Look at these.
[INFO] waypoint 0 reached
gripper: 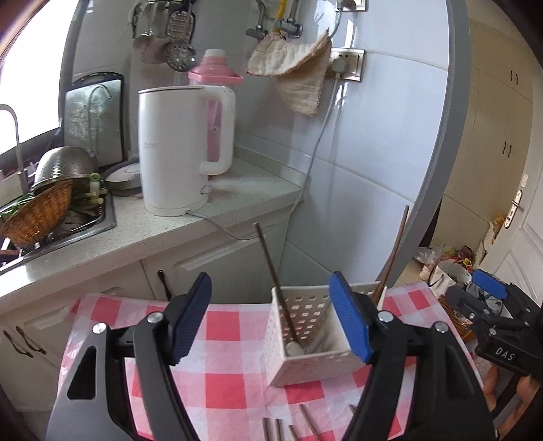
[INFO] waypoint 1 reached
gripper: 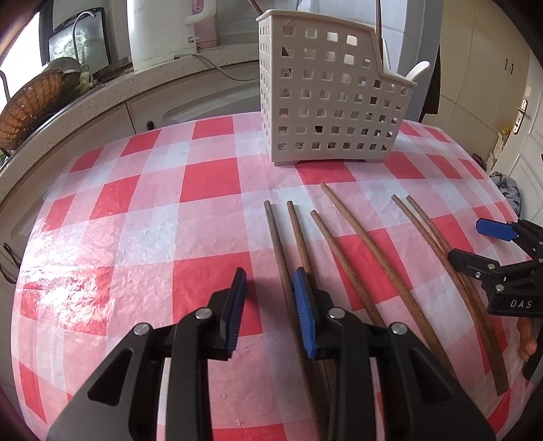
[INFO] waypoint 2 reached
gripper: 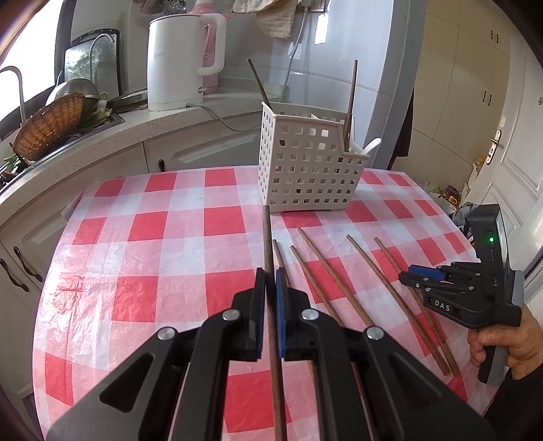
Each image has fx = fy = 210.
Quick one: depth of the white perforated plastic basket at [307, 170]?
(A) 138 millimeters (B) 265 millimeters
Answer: (B) 265 millimeters
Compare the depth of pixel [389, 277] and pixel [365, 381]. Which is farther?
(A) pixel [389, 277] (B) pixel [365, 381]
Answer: (A) pixel [389, 277]
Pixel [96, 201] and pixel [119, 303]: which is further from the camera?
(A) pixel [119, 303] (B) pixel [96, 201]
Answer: (B) pixel [96, 201]
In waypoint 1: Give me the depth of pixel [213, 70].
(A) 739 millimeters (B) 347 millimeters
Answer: (B) 347 millimeters
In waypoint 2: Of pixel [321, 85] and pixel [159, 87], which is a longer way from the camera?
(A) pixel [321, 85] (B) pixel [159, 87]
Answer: (A) pixel [321, 85]
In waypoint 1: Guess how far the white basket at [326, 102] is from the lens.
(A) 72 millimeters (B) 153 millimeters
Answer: (B) 153 millimeters
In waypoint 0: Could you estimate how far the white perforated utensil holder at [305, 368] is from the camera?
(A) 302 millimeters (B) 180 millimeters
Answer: (B) 180 millimeters
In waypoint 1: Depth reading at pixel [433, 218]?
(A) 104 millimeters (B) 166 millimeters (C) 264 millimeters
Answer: (B) 166 millimeters
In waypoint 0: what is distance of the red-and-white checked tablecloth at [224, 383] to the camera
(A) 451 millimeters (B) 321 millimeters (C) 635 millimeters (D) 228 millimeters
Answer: (D) 228 millimeters
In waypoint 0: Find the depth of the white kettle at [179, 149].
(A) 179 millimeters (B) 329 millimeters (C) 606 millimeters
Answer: (B) 329 millimeters
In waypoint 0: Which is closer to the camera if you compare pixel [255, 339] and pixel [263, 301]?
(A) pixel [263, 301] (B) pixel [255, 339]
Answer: (B) pixel [255, 339]
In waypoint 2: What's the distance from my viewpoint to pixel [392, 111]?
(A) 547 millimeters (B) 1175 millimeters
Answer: (A) 547 millimeters
